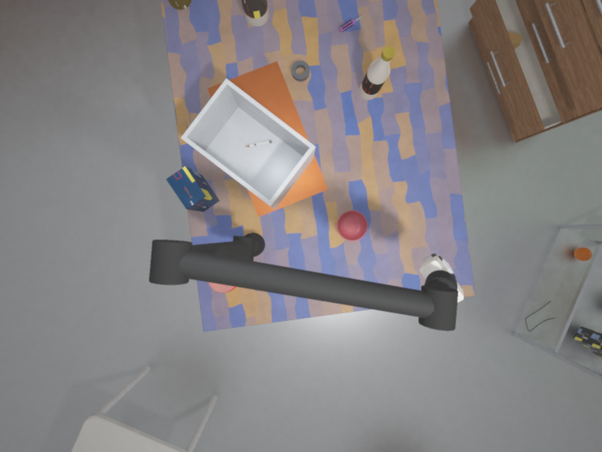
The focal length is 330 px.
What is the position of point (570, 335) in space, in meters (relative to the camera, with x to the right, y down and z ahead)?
(1.176, 0.478, 1.429)

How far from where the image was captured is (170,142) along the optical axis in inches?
66.97

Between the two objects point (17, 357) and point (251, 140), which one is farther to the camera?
point (17, 357)

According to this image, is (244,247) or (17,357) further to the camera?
(17,357)

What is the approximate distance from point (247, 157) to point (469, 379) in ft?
5.31

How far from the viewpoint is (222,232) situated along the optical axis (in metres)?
1.04

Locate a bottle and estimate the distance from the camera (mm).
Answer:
(377, 74), 893 mm

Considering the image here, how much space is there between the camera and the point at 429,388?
5.629 ft

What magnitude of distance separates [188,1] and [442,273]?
1.08 m

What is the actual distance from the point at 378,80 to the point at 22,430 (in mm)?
2342

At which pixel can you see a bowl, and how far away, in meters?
(352, 225), 1.043 meters

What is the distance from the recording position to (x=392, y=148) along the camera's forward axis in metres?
1.05

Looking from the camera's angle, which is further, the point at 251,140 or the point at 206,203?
the point at 251,140

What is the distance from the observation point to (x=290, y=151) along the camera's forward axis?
40.99 inches

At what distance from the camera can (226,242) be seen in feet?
2.32

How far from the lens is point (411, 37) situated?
1.05 m

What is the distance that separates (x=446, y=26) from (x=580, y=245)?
4.399 ft

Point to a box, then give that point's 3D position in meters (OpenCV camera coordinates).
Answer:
(193,190), at (-0.291, -0.096, 0.881)

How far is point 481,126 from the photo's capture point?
1720 mm

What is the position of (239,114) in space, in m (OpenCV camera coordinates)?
(-0.195, -0.353, 1.039)
